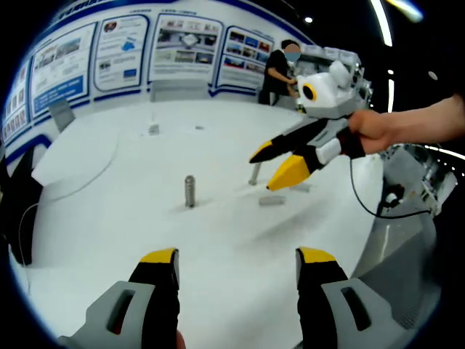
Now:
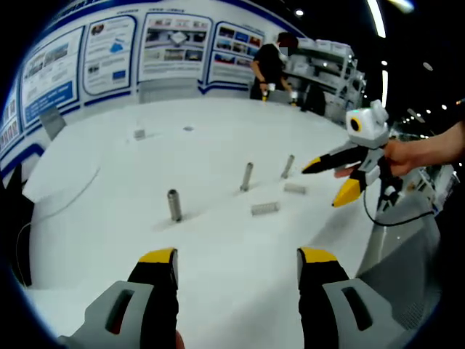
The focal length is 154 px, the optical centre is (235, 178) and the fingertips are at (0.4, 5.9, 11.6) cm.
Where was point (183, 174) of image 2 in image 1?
[195, 166]
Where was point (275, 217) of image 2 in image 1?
[281, 210]
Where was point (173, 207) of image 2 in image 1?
[188, 193]
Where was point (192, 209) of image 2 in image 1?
[204, 197]
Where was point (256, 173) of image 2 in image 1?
[264, 171]
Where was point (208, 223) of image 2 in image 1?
[219, 211]
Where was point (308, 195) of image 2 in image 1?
[311, 192]
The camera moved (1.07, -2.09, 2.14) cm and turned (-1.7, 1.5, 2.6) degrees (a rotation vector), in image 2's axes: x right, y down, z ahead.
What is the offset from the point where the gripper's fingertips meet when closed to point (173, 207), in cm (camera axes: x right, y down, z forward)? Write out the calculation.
Match in image 1: (188, 193)
Lens distortion: too large to triangulate
Depth ≈ 19.6 cm
Right of the camera ≈ -8.4 cm
Down from the camera ≈ 4.0 cm
From the fingertips = (right, down, depth) - fingertips = (-8.4, 4.0, 19.6) - (0.4, 5.9, 11.6) = (-8.8, -1.9, 8.0) cm
If I closed now, would that point be between the fingertips? no
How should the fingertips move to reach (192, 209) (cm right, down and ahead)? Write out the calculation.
Match in image 1: (204, 197)
Lens distortion: small
With the camera's turn undone = (204, 197) rotated by (1.7, -1.5, -2.6) degrees = (201, 194)
Disparity in y = 194 - 209 = -15 px
Pixels from centre = 194 - 178 = 16 px
Depth = (focal length · move down - pixels from centre · move ahead) / disparity = (154 · (-2.09) - 16 · 2.14) / (-15) = (-321.86 - 34.24) / (-15) = -356.1 / (-15) = 23.7 cm
Right of the camera ≈ -6.9 cm
Down from the camera ≈ 5.0 cm
From the fingertips = (right, down, depth) - fingertips = (-6.9, 5.0, 23.7) - (0.4, 5.9, 11.6) = (-7.3, -0.9, 12.1) cm
If I closed now, would that point be between the fingertips? no
